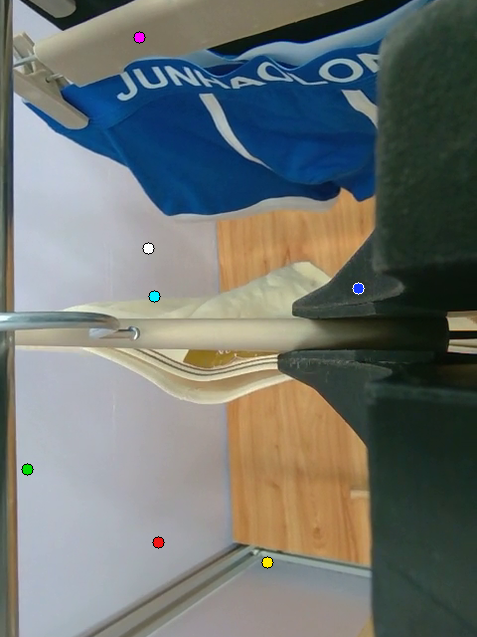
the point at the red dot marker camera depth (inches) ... 22.6
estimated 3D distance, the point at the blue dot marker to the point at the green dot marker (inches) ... 18.3
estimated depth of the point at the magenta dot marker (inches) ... 8.0
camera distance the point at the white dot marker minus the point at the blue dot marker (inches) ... 21.4
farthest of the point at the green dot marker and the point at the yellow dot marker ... point at the yellow dot marker
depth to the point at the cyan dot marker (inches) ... 24.4
